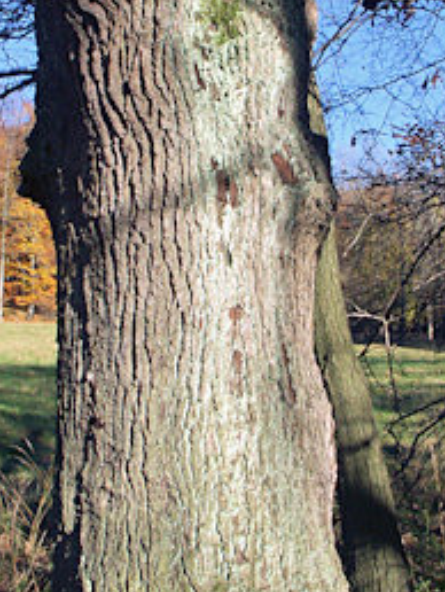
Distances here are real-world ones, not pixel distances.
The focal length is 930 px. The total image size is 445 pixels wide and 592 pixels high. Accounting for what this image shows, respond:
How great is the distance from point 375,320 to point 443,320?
536mm

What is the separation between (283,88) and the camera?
2.61m

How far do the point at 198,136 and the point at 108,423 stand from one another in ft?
2.62

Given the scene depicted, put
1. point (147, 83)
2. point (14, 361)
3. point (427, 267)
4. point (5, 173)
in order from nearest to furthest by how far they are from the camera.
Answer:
point (147, 83)
point (427, 267)
point (14, 361)
point (5, 173)

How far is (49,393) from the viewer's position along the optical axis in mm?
14317

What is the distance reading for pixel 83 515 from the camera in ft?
8.47

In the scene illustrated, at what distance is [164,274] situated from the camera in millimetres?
2480

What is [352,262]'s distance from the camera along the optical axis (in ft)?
16.4

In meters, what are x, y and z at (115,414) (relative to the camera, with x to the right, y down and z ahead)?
(-0.28, 0.30, 2.52)

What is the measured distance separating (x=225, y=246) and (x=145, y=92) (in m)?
0.47

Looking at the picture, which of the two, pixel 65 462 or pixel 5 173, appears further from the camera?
pixel 5 173

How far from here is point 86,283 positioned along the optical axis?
2.60m

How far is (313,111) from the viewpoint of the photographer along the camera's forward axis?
167 inches

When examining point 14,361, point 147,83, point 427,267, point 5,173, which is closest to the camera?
point 147,83

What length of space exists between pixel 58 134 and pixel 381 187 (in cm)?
249

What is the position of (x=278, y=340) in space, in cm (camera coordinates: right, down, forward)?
(16, 12, 259)

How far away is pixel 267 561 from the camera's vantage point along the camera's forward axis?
2.52 m

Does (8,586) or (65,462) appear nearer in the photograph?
(65,462)

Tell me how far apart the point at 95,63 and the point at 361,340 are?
2741mm

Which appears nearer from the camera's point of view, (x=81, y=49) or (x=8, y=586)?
(x=81, y=49)

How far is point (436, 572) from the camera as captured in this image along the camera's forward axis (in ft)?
16.6

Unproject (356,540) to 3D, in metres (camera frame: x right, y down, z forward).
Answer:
(0.57, 1.02, 4.09)

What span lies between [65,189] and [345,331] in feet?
6.54
